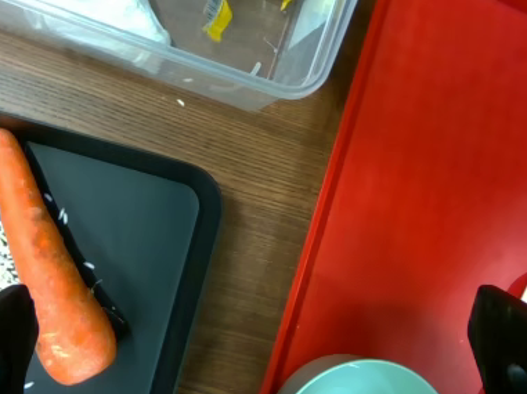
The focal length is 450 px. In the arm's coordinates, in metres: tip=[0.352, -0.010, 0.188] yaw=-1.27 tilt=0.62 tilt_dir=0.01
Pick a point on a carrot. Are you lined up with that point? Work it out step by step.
Carrot: pixel (76, 347)
Where the gripper would land if it went straight down: (193, 243)
Gap right in the picture ≈ -0.062 m
Gap up in the picture ≈ -0.050 m
Picture right, in the arm's axes = (cos(yaw), sin(yaw)) = (cos(-1.27), sin(-1.27)) = (0.296, -0.955)
Picture up, in the arm's axes = (-sin(yaw), cos(yaw)) = (0.955, 0.296)
Move = gap right * picture right + gap up * picture up = -0.062 * (0.296, -0.955) + (-0.050) * (0.955, 0.296) = (-0.066, 0.044) m
Goal = tip + move = (0.352, -0.010) + (-0.066, 0.044) = (0.286, 0.034) m
Length of the move = sqrt((-0.066)^2 + 0.044^2) = 0.079 m
Lined up (within 0.02 m)? 0.079 >= 0.02, so no
